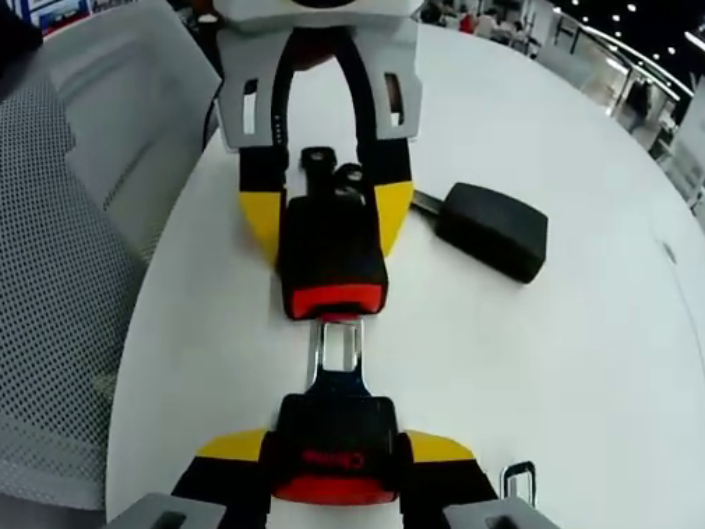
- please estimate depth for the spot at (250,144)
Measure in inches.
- Roughly 5.1 in from the viewpoint.
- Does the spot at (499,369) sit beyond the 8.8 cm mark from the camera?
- Yep.
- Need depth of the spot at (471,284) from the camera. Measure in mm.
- 180 mm or so.
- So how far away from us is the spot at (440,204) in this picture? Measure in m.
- The camera is 0.207 m from the spot at (440,204).
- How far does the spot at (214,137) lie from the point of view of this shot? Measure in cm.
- The depth is 26.5 cm.
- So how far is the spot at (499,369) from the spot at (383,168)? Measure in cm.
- It's about 12.8 cm.
